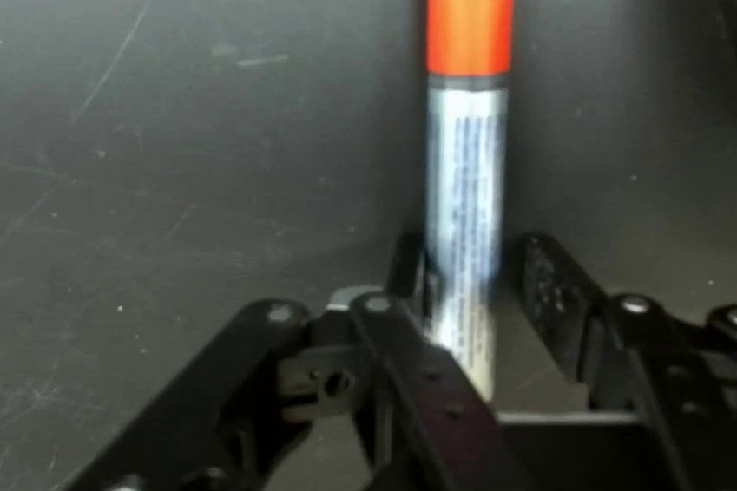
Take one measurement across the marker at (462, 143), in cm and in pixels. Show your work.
Actual span: about 1.7 cm
Opposite edges: (427, 142), (504, 145)
Span in the image = sqrt((504 - 427)^2 + (145 - 142)^2) = 77 px
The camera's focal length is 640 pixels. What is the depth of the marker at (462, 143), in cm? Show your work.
Distance = focal length * actual span / span in the image = 640 * 1.7 / 77 = 14.1 cm
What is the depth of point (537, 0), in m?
0.148
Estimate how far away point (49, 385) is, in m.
0.180
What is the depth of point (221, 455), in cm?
8.8
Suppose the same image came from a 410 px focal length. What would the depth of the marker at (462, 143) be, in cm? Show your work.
Distance = focal length * actual span / span in the image = 410 * 1.7 / 77 = 9.1 cm
